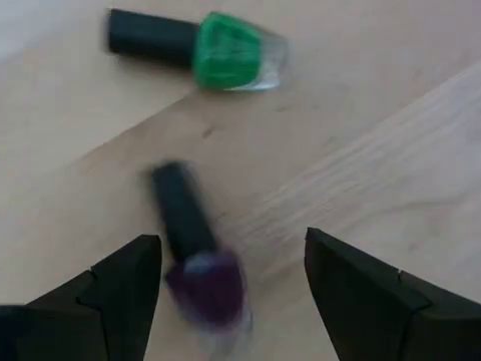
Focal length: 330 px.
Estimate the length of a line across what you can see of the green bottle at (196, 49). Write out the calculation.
True span ≈ 6.4 cm
Edges: (108, 46), (286, 54)
Apparent span = √((286 − 108)² + (54 − 46)²) = 178 px
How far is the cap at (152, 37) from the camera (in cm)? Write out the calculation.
True span ≈ 2.9 cm
Edges: (107, 28), (194, 46)
Apparent span = √((194 − 107)² + (46 − 28)²) = 89 px
Distance = focal length × true span ÷ apparent span = 330 × 2.9 ÷ 89 = 10.8 cm
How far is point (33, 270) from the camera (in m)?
0.111
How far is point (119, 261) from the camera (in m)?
0.079
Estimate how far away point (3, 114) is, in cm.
11.4
